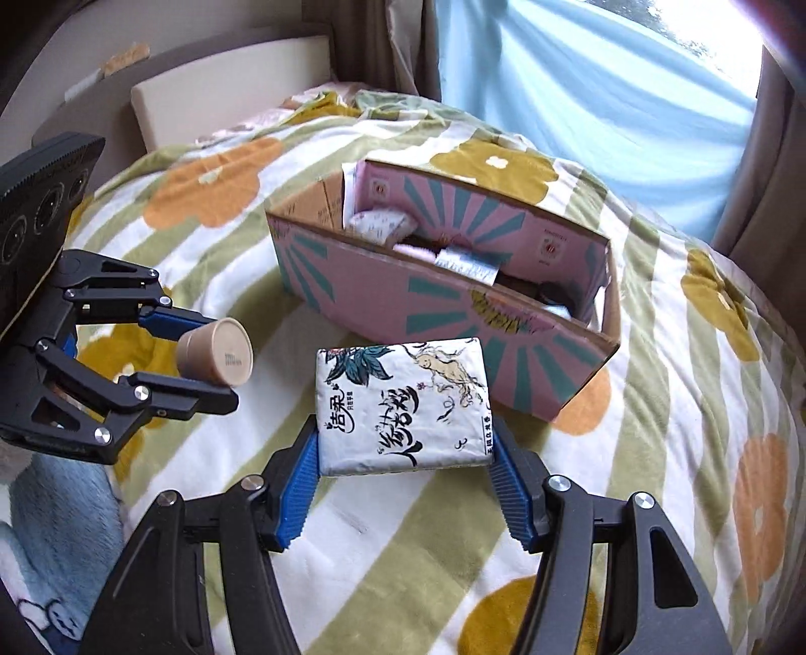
**With the gripper opened to 0.02 m, will the white tissue pack seen at column 407, row 405 fit between the fingers?**
No.

**I want to know how far the striped floral blanket seen at column 407, row 563 is from the white tissue pack seen at column 407, row 405. I need it in m. Digits only.**
0.166

